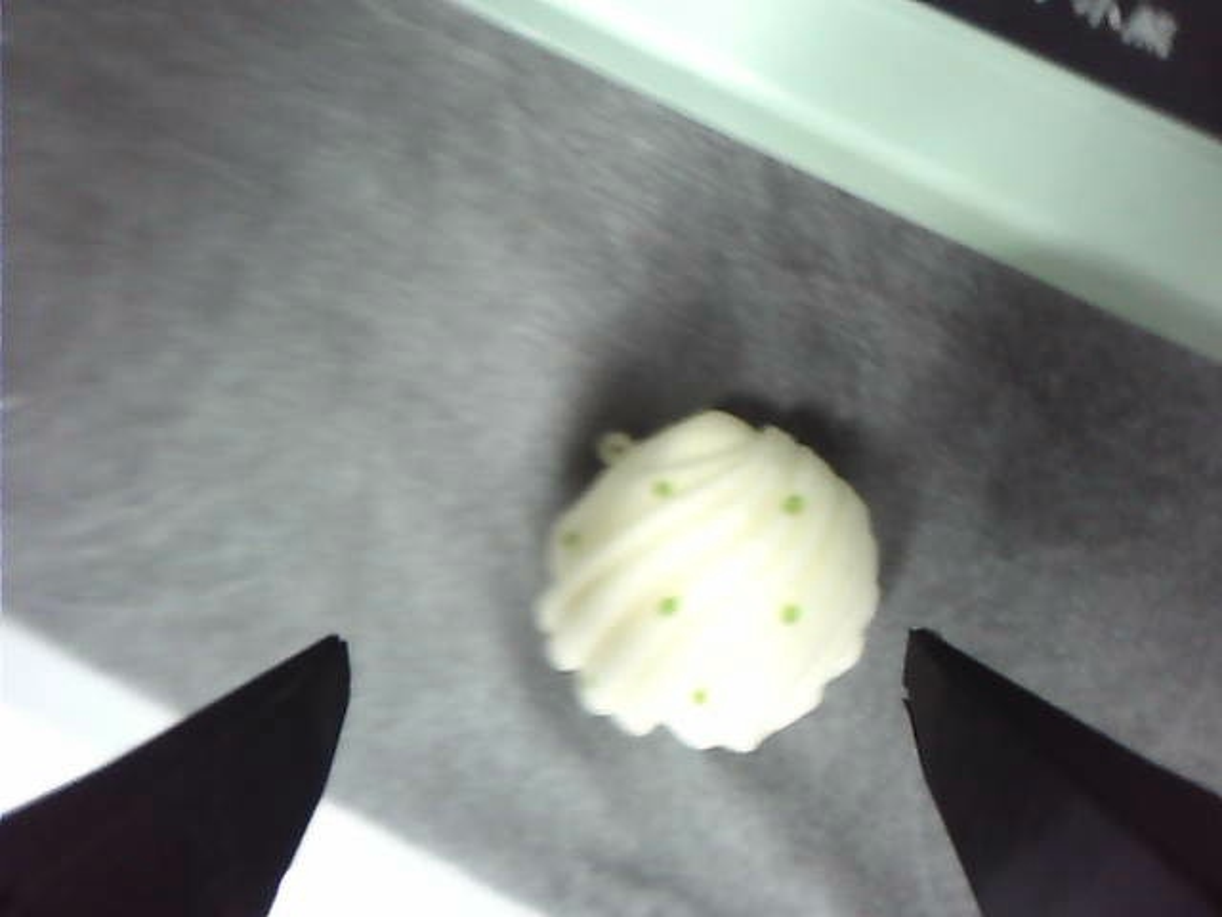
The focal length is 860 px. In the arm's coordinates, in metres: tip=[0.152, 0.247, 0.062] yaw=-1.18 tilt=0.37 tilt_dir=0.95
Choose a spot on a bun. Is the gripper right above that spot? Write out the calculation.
Bun: pixel (713, 575)
Where the gripper would land: (650, 636)
Offset right in the image ≈ 0.010 m
Offset up in the image ≈ 0.010 m
Image right, in the arm's axes = (cos(yaw), sin(yaw)) = (cos(-1.18), sin(-1.18)) = (0.381, -0.925)
Image up, in the arm's axes = (-sin(yaw), cos(yaw)) = (0.925, 0.381)
Move = offset right × image right + offset up × image up = 0.010 × (0.381, -0.925) + 0.010 × (0.925, 0.381) = (0.013, -0.005) m
New position = tip + move = (0.152, 0.247) + (0.013, -0.005) = (0.165, 0.242) m
Distance to move = √(0.013² + (-0.005)²) = 0.014 m
Lined up (within 0.02 m)? 0.014 < 0.02, so yes
